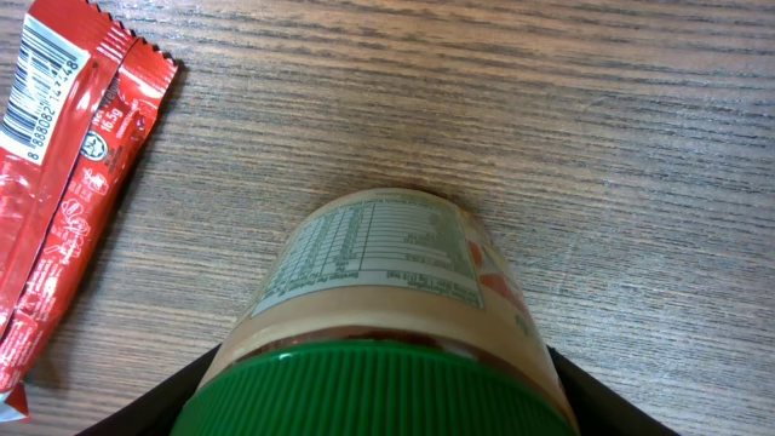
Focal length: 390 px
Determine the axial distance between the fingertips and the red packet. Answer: 0.029 m
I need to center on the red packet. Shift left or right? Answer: left
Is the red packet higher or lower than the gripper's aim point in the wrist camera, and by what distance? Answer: up: 0.062 m
